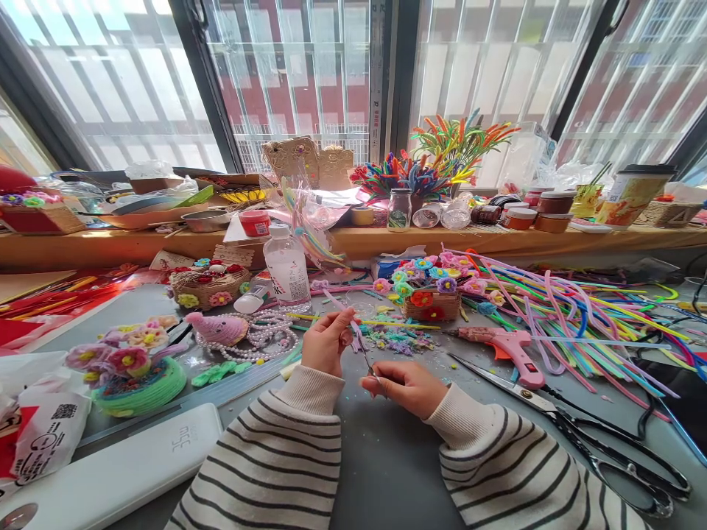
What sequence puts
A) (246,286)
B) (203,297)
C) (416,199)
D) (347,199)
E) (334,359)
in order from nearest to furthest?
(334,359)
(203,297)
(246,286)
(416,199)
(347,199)

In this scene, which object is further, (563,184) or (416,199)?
(563,184)

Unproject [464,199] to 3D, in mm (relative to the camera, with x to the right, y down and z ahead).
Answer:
(369, -288, 750)

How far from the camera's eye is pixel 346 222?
0.593 meters

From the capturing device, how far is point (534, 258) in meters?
0.613

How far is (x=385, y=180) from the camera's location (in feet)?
1.924

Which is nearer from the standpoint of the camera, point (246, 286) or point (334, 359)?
point (334, 359)

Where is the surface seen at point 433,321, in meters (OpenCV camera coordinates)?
(0.144, 0.134, 0.414)

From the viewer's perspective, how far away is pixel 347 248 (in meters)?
0.541

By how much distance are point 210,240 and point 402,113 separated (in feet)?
3.033

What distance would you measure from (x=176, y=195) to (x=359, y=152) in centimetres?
76.4

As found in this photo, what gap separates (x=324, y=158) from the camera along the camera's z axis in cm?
101.6

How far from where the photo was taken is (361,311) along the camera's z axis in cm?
46.1

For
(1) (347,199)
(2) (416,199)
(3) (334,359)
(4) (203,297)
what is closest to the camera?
(3) (334,359)

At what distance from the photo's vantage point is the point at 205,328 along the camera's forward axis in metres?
0.343

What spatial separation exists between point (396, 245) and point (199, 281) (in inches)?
16.01

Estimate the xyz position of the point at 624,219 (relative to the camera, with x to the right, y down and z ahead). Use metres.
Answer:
(0.634, -0.143, 0.510)

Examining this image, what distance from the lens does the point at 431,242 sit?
547 millimetres

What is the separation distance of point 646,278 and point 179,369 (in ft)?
3.351

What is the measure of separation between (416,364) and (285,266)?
0.259 metres

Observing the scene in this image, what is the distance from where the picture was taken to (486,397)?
0.928 ft

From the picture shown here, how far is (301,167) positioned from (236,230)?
2.236 feet

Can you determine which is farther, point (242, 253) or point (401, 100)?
point (401, 100)
